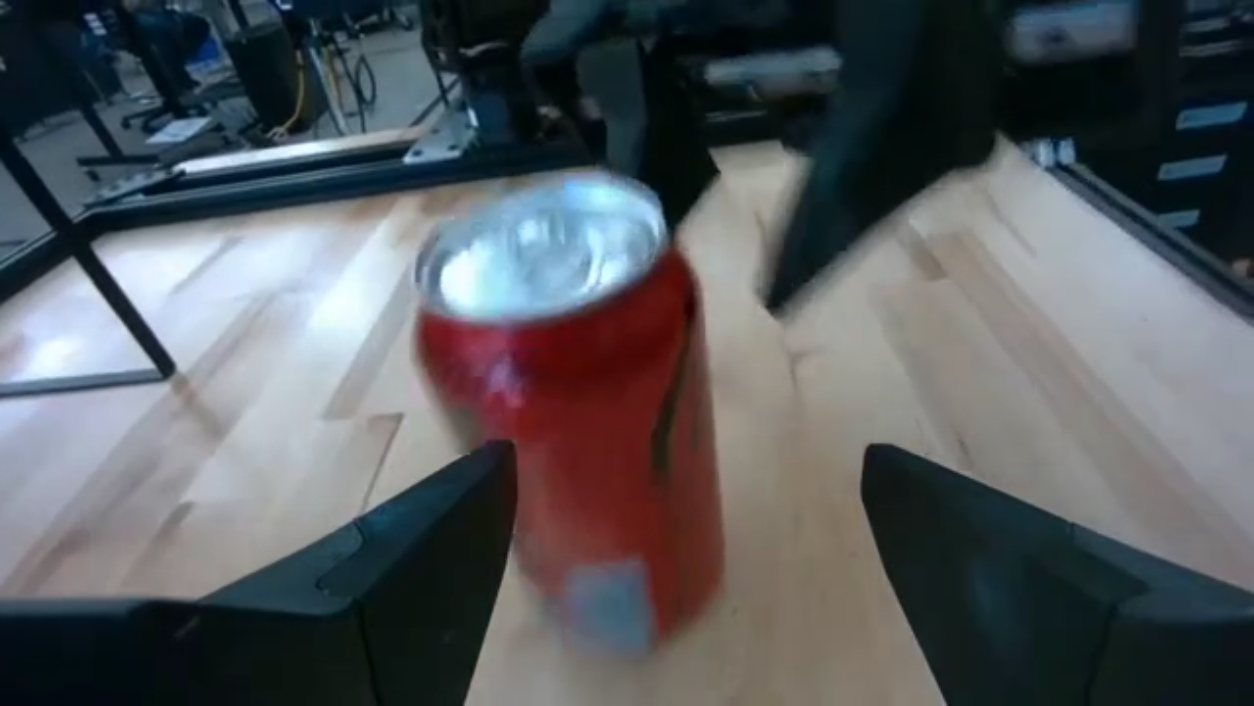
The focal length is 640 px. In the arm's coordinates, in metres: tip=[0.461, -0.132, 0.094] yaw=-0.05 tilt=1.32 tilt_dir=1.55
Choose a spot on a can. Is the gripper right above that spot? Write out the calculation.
Can: pixel (569, 401)
Going straight down, the gripper lands: below the picture
Error right in the picture ≈ -0.022 m
Error up in the picture ≈ 0.015 m
Picture right, in the arm's axes = (cos(yaw), sin(yaw)) = (cos(-0.05), sin(-0.05)) = (0.999, -0.050)
Picture up, in the arm's axes = (-sin(yaw), cos(yaw)) = (0.050, 0.999)
Move = error right × picture right + error up × picture up = -0.022 × (0.999, -0.050) + 0.015 × (0.050, 0.999) = (-0.021, 0.016) m
Goal = tip + move = (0.461, -0.132) + (-0.021, 0.016) = (0.440, -0.116) m
Distance to move = √((-0.021)² + 0.016²) = 0.026 m
Lined up (within 0.02 m)? 0.026 ≥ 0.02, so no
